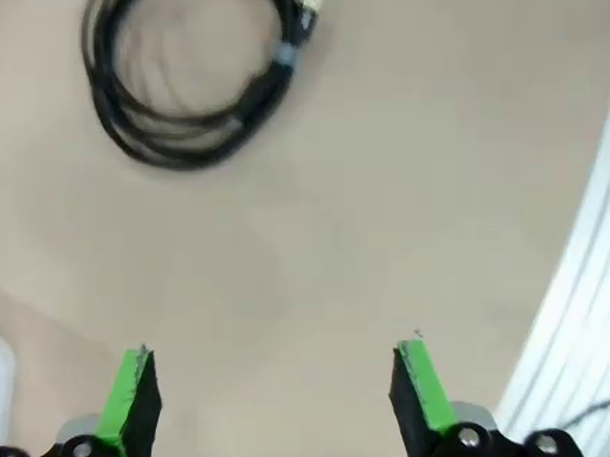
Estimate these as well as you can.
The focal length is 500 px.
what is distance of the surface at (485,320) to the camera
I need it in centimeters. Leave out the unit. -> 33.9
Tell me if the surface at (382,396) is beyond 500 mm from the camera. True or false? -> False
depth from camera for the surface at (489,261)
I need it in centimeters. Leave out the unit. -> 33.4
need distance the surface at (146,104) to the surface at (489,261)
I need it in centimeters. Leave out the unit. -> 26.1
